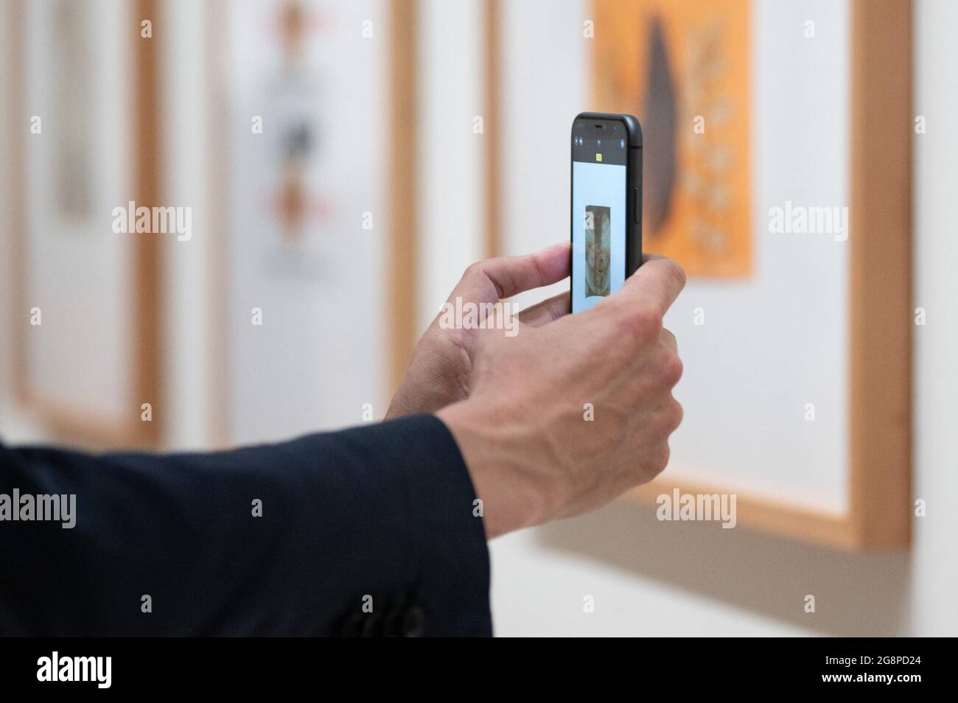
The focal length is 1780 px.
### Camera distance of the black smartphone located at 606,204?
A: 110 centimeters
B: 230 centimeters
A

